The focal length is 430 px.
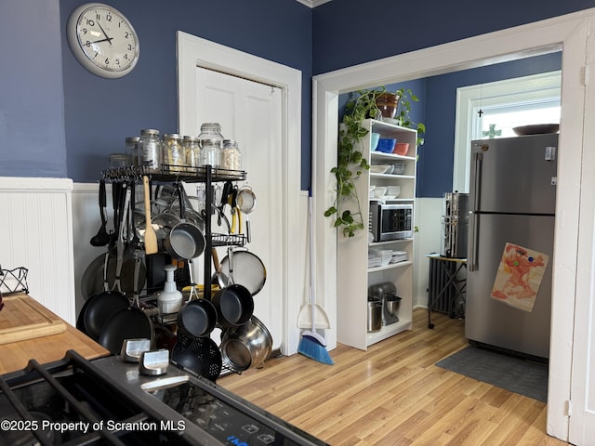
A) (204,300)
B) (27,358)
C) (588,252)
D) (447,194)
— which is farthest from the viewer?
(447,194)

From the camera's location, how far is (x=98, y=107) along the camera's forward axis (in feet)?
7.24

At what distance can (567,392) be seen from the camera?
89.7 inches

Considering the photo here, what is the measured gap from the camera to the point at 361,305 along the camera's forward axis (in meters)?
3.55

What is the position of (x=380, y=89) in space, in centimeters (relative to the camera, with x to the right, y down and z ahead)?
(74, -118, 381)

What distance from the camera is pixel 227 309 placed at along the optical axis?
186cm

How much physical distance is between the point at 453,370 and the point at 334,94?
229 cm

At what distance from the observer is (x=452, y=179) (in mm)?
4754

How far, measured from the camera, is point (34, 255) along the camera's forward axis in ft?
4.81

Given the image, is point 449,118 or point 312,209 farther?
point 449,118

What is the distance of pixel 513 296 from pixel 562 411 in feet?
4.10

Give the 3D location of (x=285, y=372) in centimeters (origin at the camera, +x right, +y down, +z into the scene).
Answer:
(-8, 108, 311)

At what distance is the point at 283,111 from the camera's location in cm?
326

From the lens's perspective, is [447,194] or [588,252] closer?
[588,252]

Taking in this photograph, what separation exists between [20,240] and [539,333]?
11.4ft

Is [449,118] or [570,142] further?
[449,118]

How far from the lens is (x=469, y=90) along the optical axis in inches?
181

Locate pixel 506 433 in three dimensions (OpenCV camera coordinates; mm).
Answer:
(1138, 1148, 2348)

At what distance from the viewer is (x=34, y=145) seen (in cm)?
140

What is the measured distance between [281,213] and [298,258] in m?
0.41

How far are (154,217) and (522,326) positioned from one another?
2984mm

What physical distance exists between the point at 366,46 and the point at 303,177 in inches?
41.9

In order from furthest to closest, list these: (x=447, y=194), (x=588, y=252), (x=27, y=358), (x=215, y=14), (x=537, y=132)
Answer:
(x=447, y=194), (x=537, y=132), (x=215, y=14), (x=588, y=252), (x=27, y=358)
